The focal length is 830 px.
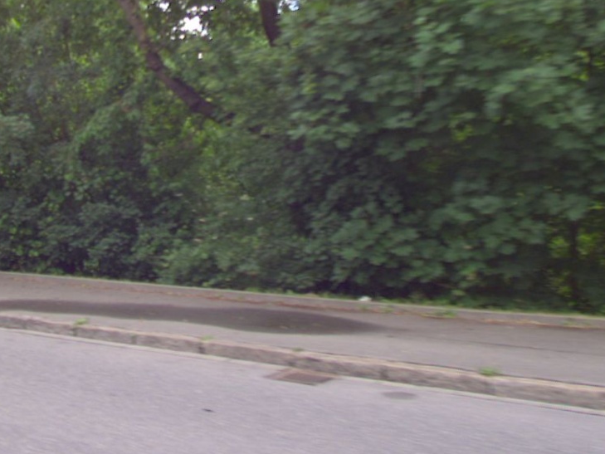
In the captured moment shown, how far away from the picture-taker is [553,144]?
902cm

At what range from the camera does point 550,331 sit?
8.37m

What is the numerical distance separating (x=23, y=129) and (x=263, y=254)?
3.85 m

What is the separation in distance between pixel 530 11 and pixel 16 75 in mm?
7604

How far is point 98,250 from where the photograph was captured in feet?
43.2

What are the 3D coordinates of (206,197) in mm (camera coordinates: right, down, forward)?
(-1575, -463, 13618)

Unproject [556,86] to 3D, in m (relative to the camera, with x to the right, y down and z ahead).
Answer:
(2.46, -1.39, 9.12)

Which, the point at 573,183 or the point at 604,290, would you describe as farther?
the point at 604,290

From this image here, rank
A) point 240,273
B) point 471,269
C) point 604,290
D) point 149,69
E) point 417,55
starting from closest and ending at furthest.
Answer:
point 417,55 → point 471,269 → point 240,273 → point 604,290 → point 149,69

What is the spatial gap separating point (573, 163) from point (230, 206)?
4.24 m

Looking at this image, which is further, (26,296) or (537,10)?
(26,296)

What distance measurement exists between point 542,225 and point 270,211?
4410 millimetres

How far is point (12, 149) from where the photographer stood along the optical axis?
40.1 ft

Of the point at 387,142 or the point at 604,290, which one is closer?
the point at 387,142

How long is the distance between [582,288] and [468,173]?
279 centimetres

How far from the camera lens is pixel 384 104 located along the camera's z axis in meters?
9.29

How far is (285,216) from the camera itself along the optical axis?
12351 millimetres

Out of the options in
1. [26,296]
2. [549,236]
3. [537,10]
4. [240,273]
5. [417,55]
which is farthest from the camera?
[240,273]

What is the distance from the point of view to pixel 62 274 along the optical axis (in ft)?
44.3

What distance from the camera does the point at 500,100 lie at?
8.32 m

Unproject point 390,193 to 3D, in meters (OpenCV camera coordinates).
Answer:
(0.98, -0.38, 10.24)

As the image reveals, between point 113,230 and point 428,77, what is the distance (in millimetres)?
5789

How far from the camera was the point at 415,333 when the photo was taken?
27.1 ft
